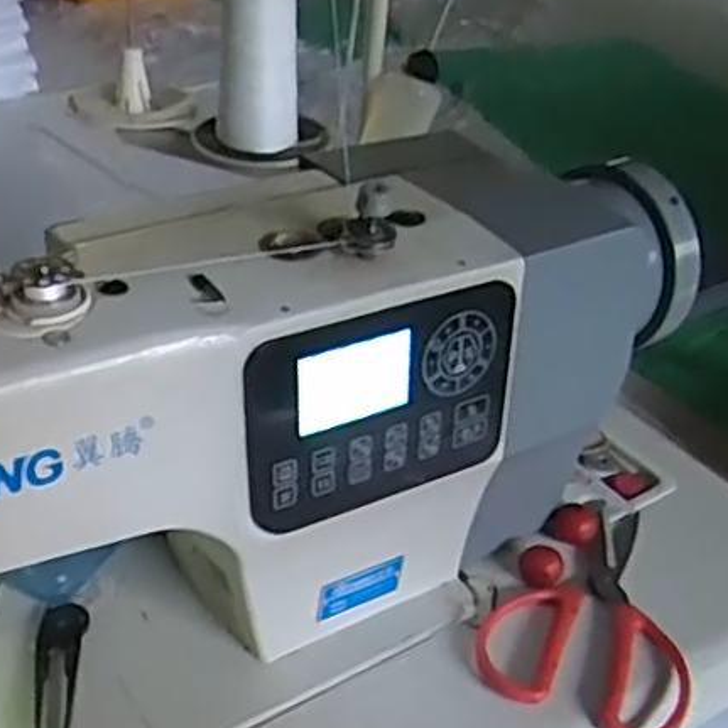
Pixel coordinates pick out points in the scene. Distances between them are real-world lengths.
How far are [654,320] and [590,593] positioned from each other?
0.171 metres

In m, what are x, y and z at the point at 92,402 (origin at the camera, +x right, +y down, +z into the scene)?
(-0.110, 0.016, 0.401)

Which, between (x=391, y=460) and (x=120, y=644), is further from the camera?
(x=120, y=644)

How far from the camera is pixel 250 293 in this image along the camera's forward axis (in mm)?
444

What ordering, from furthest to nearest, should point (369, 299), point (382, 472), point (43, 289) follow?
point (382, 472) > point (369, 299) > point (43, 289)

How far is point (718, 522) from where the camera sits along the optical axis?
0.707 metres

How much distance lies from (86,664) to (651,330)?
14.88 inches

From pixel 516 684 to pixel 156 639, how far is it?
0.674 ft

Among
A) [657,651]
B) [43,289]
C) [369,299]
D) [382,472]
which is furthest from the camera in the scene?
[657,651]

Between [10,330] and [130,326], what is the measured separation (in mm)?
48

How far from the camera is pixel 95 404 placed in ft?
1.321

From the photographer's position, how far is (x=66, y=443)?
1.322 ft

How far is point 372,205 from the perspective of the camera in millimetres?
459

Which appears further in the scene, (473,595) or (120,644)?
(473,595)

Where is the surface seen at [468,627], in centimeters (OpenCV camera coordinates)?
(6.3, 15.7, 59.1)

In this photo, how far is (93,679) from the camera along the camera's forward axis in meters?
0.531

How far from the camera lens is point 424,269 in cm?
48.4

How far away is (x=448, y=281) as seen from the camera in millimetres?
481

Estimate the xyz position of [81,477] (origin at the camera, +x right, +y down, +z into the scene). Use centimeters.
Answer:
(-11.8, 4.7, 41.2)

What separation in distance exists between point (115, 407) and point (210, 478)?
2.40 inches

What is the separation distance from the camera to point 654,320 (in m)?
0.607

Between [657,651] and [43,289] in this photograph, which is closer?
[43,289]

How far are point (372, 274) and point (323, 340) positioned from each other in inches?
1.74
